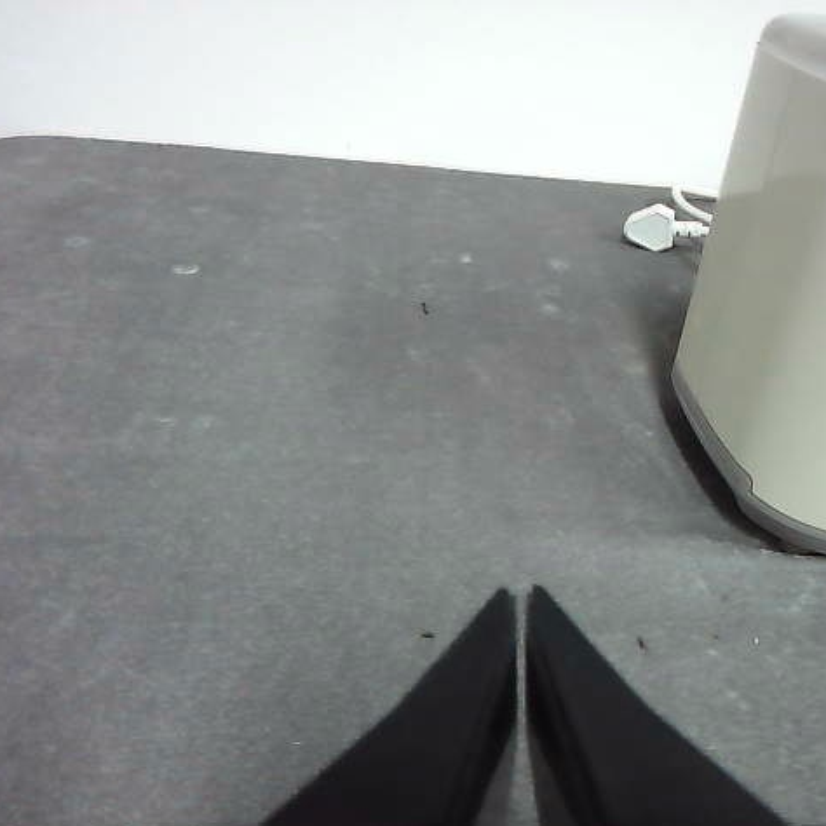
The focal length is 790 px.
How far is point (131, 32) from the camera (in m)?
0.62
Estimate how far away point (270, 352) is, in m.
0.41
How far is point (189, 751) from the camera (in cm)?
22.5
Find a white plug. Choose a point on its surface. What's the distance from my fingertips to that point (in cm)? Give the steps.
Where the fingertips would meet: pixel (528, 609), depth: about 12.3 cm
White plug: pixel (654, 227), depth: about 60.3 cm
Ahead = object depth - fingertip depth = 60.3 - 12.3 = 48.0 cm
Right of the fingertips: about 10.0 cm
Down from the fingertips: about -17.6 cm
Distance = sqrt(ahead^2 + right^2 + down^2) = sqrt(48.0^2 + 10.0^2 + (-17.6)^2) = 52.1 cm
